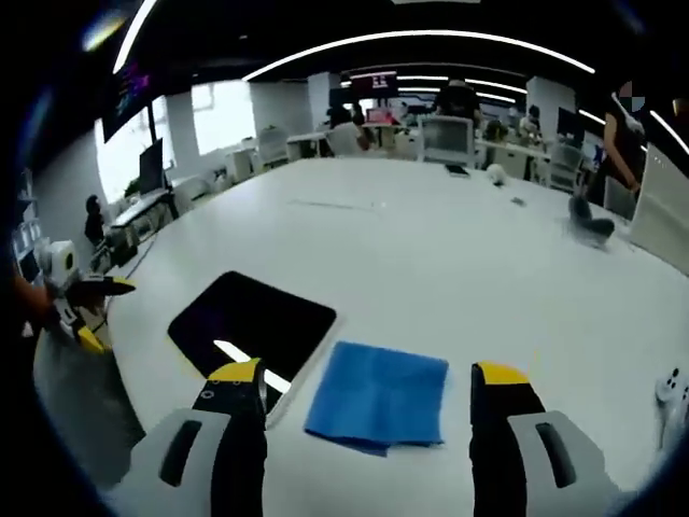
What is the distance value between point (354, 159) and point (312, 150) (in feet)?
12.309

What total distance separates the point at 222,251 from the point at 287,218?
0.174 metres

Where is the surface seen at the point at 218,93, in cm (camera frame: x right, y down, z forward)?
(-322.4, -390.1, 331.6)

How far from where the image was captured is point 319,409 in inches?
6.27

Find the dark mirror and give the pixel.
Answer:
(254, 324)

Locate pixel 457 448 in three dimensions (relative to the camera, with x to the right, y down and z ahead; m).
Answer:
(0.081, 0.153, 0.129)

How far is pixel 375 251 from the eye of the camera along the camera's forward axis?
370 millimetres

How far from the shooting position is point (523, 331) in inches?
8.40

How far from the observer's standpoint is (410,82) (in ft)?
15.144

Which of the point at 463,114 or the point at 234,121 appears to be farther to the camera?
the point at 234,121

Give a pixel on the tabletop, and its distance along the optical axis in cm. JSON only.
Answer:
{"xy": [452, 259], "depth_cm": 34.0}

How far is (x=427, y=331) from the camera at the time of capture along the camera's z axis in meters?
0.237

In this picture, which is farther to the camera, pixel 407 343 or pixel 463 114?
pixel 463 114

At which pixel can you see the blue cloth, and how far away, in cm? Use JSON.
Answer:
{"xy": [378, 392], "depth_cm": 16.7}

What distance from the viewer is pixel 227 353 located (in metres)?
0.215

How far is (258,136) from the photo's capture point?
9.862 feet

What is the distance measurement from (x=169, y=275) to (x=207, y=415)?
0.466 m

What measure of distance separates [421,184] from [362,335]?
558mm

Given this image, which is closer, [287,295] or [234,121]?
[287,295]

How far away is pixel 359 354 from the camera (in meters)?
0.199
